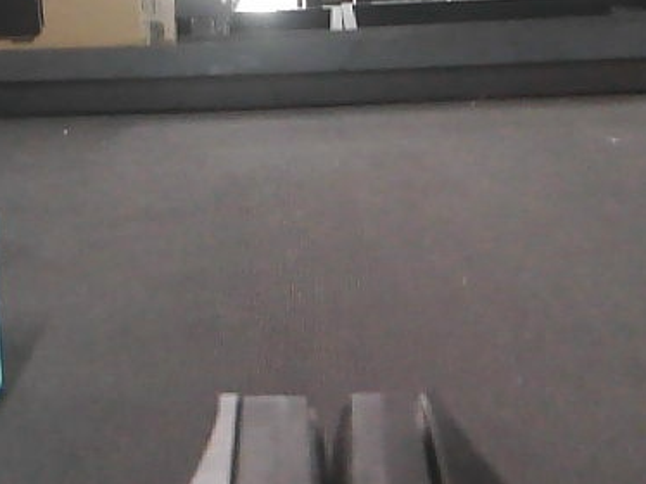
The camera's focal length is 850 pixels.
Input: i need the depth for the point at <517, 168>
In centimeters, please. Number only.
Output: 74.7
Input: i need the depth for the point at <405, 287>
In centimeters, please. Number only.
Output: 54.6
Input: i need the depth for the point at <458, 258>
In centimeters, please. Number only.
Output: 58.3
